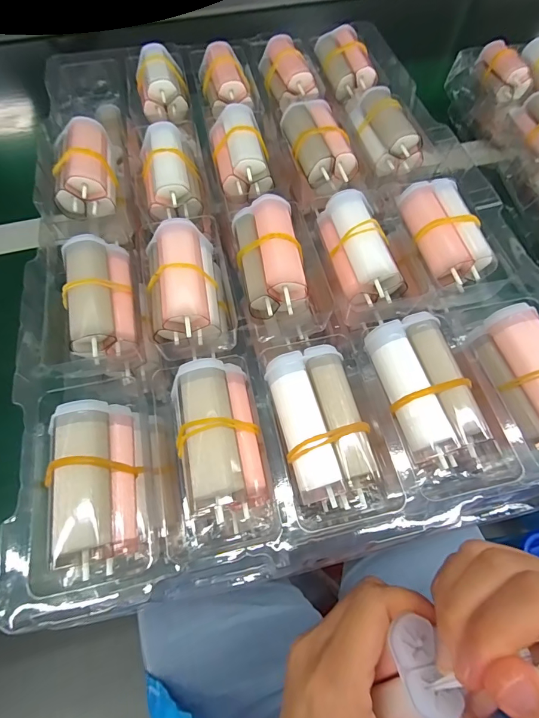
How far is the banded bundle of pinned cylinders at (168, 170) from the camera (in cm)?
25.0
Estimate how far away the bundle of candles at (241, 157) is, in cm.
25.5
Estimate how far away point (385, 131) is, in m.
0.254
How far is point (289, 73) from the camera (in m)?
0.290
